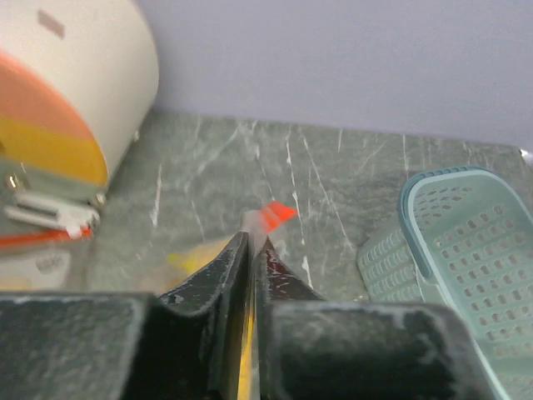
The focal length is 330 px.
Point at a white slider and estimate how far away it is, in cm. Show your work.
Position in the image: (36, 208)
Edge pixels: (48, 227), (56, 197)
Span in the image = sqrt((56 - 48)^2 + (227 - 197)^2) = 31 px
Physical span ≈ 4.2 cm
Depth = focal length * physical span / span in the image = 330 * 4.2 / 31 = 44.7 cm
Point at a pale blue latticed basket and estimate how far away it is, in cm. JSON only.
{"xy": [454, 247], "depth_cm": 52.3}
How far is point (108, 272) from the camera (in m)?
0.426
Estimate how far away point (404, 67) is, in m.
0.544
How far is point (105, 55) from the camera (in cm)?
33.4
